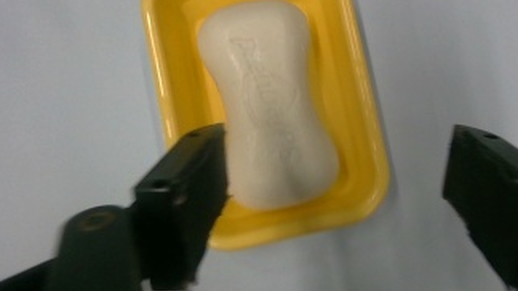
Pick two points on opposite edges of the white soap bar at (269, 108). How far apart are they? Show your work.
Real size ≈ 8.8 cm
Endpoints: (247, 4), (290, 205)
Apparent size = √((290 − 247)² + (205 − 4)²) = 206 px
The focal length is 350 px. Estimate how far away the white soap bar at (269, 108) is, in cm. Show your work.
Depth = focal length × real size ÷ apparent size = 350 × 8.8 ÷ 206 = 15.0 cm
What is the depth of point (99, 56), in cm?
18.1
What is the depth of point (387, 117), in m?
0.190
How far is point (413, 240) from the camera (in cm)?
18.7
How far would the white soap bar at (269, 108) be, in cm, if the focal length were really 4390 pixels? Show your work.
Depth = focal length × real size ÷ apparent size = 4390 × 8.8 ÷ 206 = 187.5 cm
